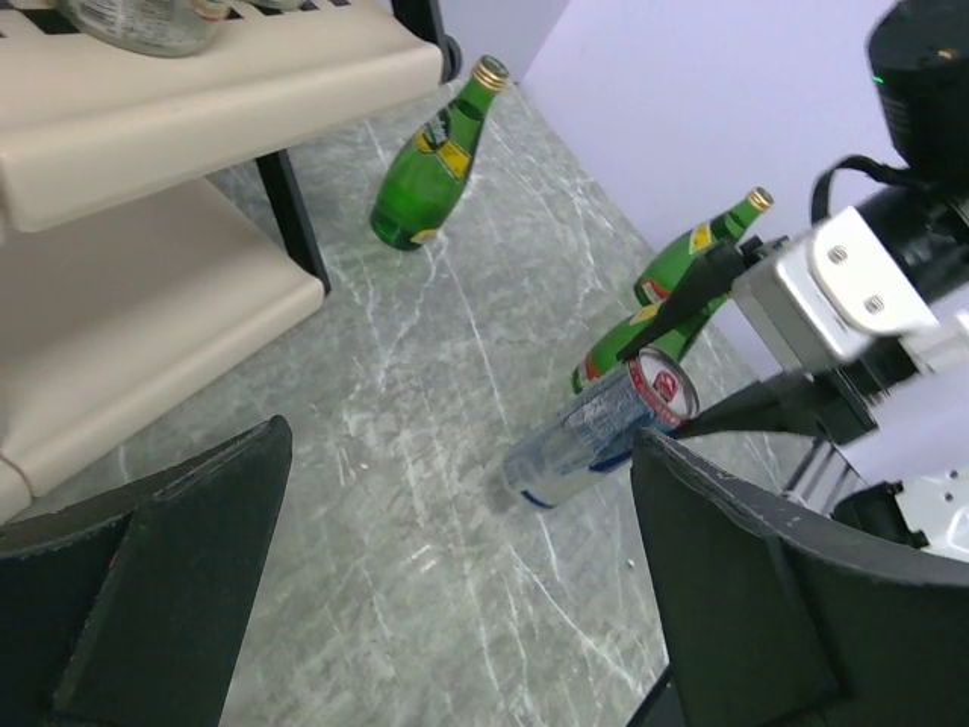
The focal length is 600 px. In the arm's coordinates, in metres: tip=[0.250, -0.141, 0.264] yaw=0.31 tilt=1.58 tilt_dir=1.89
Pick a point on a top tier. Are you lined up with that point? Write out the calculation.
Top tier: at (106, 124)
Where the gripper would land, going straight down: (244, 662)
Error right in the image: about -0.113 m
Error up in the image: about 0.086 m
Image right, in the arm's axes = (cos(yaw), sin(yaw)) = (cos(0.31), sin(0.31)) = (0.952, 0.305)
Image up, in the arm's axes = (-sin(yaw), cos(yaw)) = (-0.305, 0.952)
Move = error right * image right + error up * image up = -0.113 * (0.952, 0.305) + 0.086 * (-0.305, 0.952) = (-0.134, 0.047) m
Goal = tip + move = (0.250, -0.141) + (-0.134, 0.047) = (0.116, -0.094) m
Length of the move = sqrt((-0.134)^2 + 0.047^2) = 0.142 m
Lined up (within 0.02 m)? 0.142 >= 0.02, so no
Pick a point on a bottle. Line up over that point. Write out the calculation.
Bottle: at (426, 180)
Where the gripper would land, going straight down: (244, 662)
Error right in the image: about 0.036 m
Error up in the image: about 0.367 m
Image right, in the arm's axes = (cos(yaw), sin(yaw)) = (cos(0.31), sin(0.31)) = (0.952, 0.305)
Image up, in the arm's axes = (-sin(yaw), cos(yaw)) = (-0.305, 0.952)
Move = error right * image right + error up * image up = 0.036 * (0.952, 0.305) + 0.367 * (-0.305, 0.952) = (-0.078, 0.360) m
Goal = tip + move = (0.250, -0.141) + (-0.078, 0.360) = (0.172, 0.219) m
Length of the move = sqrt((-0.078)^2 + 0.360^2) = 0.368 m
Already lined up (within 0.02 m)? 0.368 >= 0.02, so no
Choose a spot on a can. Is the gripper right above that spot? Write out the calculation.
Can: at (647, 393)
Where the gripper would land, going straight down: (244, 662)
Error right in the image: about 0.150 m
Error up in the image: about 0.121 m
Image right, in the arm's axes = (cos(yaw), sin(yaw)) = (cos(0.31), sin(0.31)) = (0.952, 0.305)
Image up, in the arm's axes = (-sin(yaw), cos(yaw)) = (-0.305, 0.952)
Move = error right * image right + error up * image up = 0.150 * (0.952, 0.305) + 0.121 * (-0.305, 0.952) = (0.106, 0.161) m
Goal = tip + move = (0.250, -0.141) + (0.106, 0.161) = (0.356, 0.020) m
Length of the move = sqrt(0.106^2 + 0.161^2) = 0.193 m
Lined up (within 0.02 m)? 0.193 >= 0.02, so no
